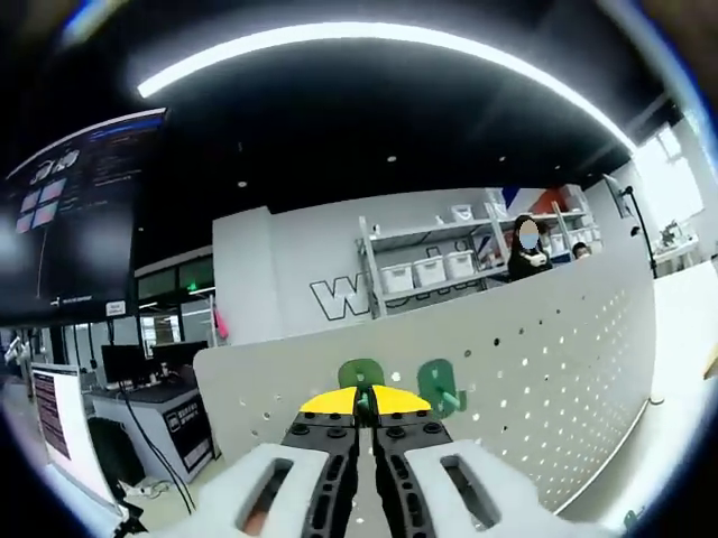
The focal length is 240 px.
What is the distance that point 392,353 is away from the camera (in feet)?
0.462

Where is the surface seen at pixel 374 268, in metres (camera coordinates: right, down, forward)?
(0.115, -0.062, 2.077)

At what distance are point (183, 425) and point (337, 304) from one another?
6.704ft

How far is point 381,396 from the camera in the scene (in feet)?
0.303

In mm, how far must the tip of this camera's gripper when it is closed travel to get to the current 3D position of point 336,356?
19

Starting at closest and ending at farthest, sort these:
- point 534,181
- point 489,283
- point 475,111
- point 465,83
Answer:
point 465,83, point 475,111, point 489,283, point 534,181

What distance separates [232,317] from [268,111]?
206.0 cm

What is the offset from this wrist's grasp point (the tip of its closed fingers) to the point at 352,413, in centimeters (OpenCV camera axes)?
(0.0, 0.1, -4.6)

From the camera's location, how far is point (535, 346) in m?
0.146

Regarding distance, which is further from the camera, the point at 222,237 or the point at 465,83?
the point at 222,237

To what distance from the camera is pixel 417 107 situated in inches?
69.14

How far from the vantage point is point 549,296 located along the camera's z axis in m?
0.155

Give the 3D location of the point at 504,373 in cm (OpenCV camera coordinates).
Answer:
(10.6, 7.2, 14.1)

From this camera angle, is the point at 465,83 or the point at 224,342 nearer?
the point at 465,83

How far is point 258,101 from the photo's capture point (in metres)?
1.370

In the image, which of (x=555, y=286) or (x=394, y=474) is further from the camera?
(x=555, y=286)

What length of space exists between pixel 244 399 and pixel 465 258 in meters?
2.485

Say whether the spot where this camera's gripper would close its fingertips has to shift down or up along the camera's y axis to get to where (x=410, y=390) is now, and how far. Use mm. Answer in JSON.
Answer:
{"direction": "down", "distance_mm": 23}

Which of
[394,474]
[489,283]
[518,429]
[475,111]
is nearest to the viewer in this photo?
[394,474]

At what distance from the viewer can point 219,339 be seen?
212.6 cm

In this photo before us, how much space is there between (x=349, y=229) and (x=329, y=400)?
2.853m

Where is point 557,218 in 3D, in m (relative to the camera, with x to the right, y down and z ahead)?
(2.954, -0.868, 2.594)

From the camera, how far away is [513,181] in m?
3.144

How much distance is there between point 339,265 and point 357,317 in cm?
64.2

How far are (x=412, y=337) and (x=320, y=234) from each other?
278.7 centimetres

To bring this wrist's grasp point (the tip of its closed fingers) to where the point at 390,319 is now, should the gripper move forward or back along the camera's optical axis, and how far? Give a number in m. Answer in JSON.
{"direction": "forward", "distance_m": 0.020}

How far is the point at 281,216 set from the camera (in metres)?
2.845
